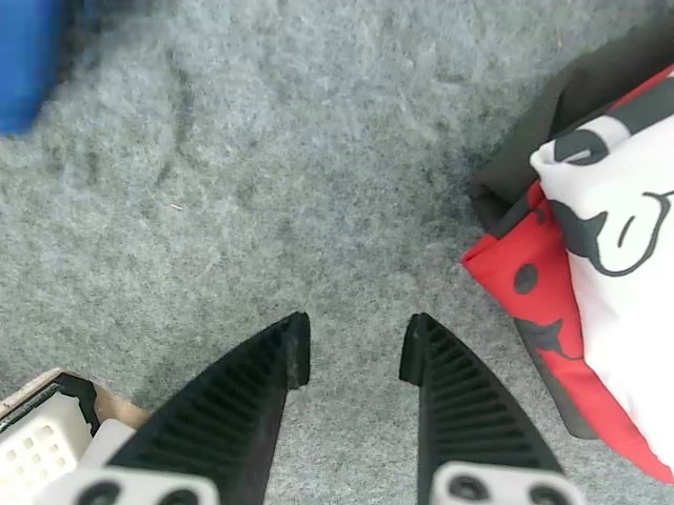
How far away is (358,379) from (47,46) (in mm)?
172

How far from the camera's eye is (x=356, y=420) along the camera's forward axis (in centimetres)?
22.5

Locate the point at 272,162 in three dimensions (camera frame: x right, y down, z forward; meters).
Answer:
(-0.028, -0.034, 0.176)

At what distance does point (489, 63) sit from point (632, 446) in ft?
0.522

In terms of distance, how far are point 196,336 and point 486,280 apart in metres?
0.120

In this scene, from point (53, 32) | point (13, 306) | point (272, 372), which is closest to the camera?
point (272, 372)

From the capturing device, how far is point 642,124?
13.3cm

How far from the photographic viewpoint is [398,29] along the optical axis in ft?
0.533

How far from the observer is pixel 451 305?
20.3 cm

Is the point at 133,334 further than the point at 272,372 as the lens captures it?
Yes

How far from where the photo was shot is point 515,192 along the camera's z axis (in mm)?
161

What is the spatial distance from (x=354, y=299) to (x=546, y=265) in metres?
0.076

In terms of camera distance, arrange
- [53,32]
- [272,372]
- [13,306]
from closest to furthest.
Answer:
1. [272,372]
2. [53,32]
3. [13,306]

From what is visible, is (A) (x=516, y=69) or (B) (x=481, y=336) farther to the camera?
(B) (x=481, y=336)

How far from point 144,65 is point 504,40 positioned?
125mm

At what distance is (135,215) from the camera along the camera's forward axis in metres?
0.181

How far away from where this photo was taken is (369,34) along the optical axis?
0.533 ft

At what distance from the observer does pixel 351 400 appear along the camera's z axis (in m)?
0.220

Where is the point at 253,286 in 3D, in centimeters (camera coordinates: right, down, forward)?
(-3.8, 1.4, 19.3)

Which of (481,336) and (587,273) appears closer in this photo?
(587,273)

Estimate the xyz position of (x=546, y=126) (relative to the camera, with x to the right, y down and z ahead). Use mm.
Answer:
(69, -44, 165)

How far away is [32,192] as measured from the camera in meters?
0.177

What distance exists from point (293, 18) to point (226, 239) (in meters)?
0.083
